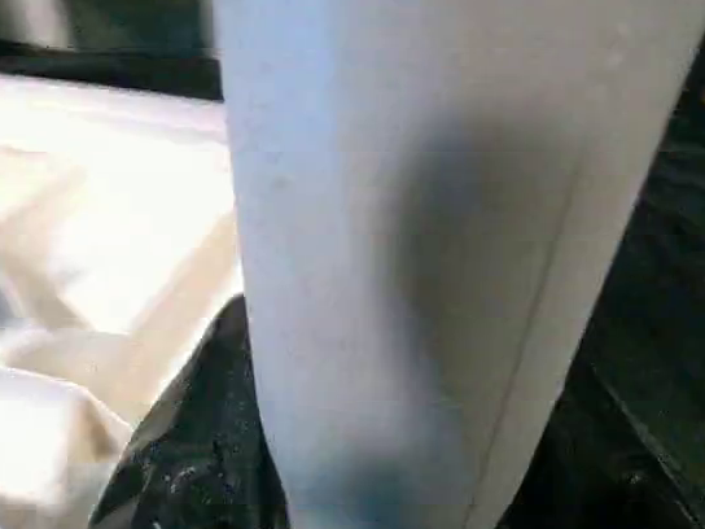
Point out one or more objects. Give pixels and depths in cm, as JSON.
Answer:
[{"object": "leg", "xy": [441, 263], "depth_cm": 5.1}]

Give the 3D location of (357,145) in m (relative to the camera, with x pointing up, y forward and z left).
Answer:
(0.011, 0.048, 0.000)

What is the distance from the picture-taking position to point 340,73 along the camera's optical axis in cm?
4.5

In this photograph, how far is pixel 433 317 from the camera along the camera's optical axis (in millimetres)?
54

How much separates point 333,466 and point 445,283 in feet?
0.099

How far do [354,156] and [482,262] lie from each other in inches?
0.65

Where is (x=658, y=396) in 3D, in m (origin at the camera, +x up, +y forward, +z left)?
(-0.070, 0.272, -0.162)

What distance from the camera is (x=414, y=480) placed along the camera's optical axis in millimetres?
65

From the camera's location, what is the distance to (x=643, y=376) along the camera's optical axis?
11.18 inches

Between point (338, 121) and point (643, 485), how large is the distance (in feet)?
0.179

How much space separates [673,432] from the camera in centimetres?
25.3

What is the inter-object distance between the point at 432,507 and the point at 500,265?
37 millimetres

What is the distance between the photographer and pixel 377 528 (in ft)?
0.226

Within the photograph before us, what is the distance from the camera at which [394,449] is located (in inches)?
2.47

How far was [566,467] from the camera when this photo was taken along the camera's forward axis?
0.068 metres
